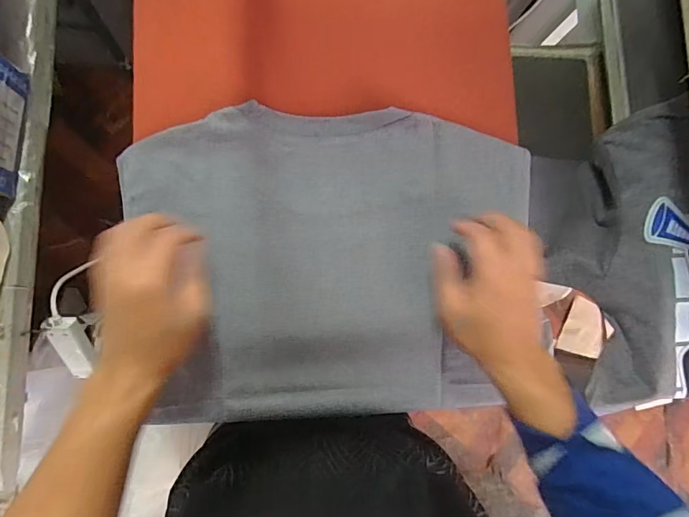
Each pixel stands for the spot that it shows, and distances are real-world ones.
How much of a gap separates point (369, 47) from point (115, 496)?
462 millimetres

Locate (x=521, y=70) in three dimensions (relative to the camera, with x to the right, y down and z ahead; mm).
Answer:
(239, -255, 568)

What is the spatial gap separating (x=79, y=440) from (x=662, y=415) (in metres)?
1.82

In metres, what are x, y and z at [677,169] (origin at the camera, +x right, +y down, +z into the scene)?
(0.368, -0.099, 0.472)

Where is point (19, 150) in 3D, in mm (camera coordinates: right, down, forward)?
(-404, -134, 498)

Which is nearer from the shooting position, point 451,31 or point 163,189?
point 163,189

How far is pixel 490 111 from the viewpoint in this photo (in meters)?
0.45

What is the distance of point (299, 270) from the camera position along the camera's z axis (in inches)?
15.88

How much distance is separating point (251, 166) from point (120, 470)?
0.907ft

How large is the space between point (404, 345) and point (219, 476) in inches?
8.61

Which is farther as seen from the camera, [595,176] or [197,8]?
[595,176]

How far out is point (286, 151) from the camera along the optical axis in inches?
15.97

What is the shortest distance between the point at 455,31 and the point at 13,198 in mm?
556

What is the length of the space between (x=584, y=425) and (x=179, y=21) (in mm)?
515

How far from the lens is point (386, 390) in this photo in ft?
1.36

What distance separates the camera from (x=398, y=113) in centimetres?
42.5

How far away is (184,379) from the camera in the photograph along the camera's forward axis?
382 mm

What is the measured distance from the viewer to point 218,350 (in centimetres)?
38.9

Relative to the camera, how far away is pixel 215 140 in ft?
1.31

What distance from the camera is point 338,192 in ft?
1.36

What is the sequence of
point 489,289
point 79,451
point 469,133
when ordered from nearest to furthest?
point 79,451, point 489,289, point 469,133

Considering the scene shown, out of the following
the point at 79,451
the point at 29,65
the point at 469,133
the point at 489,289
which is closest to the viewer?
the point at 79,451
